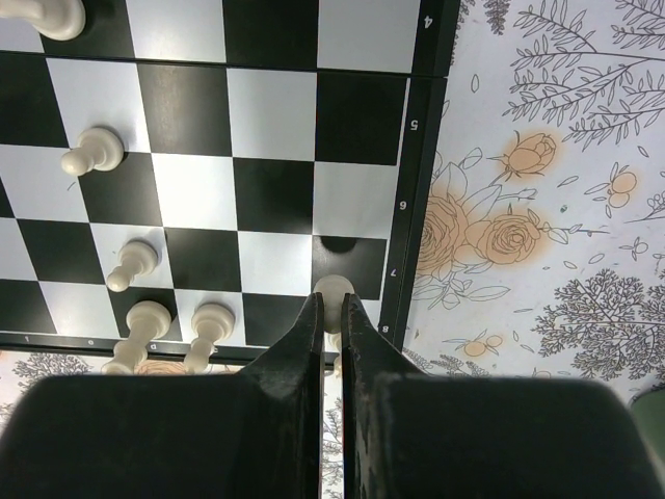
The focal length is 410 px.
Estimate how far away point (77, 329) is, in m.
0.199
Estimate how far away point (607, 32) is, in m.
0.147
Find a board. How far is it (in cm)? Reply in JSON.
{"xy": [271, 122], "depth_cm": 14.9}
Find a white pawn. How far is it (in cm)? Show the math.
Position in the image: (100, 151)
Edge pixels: (63, 156), (122, 145)
Size in pixels = sqrt((122 - 63)**2 + (156 - 145)**2) = 60 px
Physical size ~ 2.1 cm
Depth = focal length * physical size / size in pixels = 410 * 2.1 / 60 = 14.3 cm
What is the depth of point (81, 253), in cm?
17.8
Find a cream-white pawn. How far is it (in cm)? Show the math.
Position in the image: (137, 257)
Edge pixels: (109, 288), (150, 247)
Size in pixels = sqrt((150 - 109)**2 + (288 - 247)**2) = 58 px
Physical size ~ 2.4 cm
Depth = focal length * physical size / size in pixels = 410 * 2.4 / 58 = 17.0 cm
